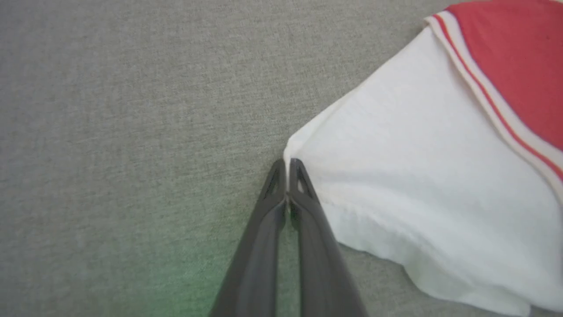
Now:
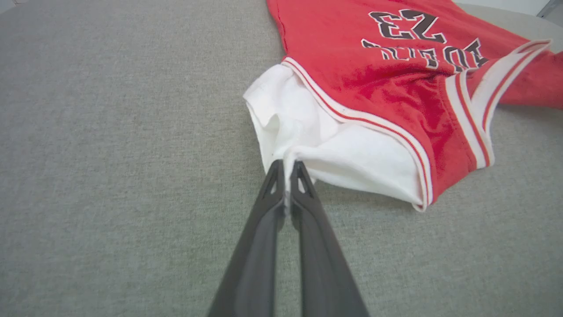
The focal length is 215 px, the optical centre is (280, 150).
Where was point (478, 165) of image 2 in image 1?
out of view
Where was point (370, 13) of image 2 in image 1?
out of view
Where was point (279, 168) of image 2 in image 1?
on the gripper
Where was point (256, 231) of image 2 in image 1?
on the gripper
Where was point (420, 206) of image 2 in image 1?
out of view
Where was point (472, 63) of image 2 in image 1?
out of view
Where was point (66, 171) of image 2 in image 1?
out of view
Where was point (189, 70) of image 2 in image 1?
[83, 214]
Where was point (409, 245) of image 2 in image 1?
out of view
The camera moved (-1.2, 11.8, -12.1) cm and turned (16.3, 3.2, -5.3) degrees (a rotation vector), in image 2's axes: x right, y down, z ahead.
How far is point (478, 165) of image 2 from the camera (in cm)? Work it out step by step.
In image 1: out of view, so can't triangulate
Depth ≈ 16.6 cm
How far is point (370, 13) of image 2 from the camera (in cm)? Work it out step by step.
In image 1: out of view, so can't triangulate
Depth ≈ 28.5 cm
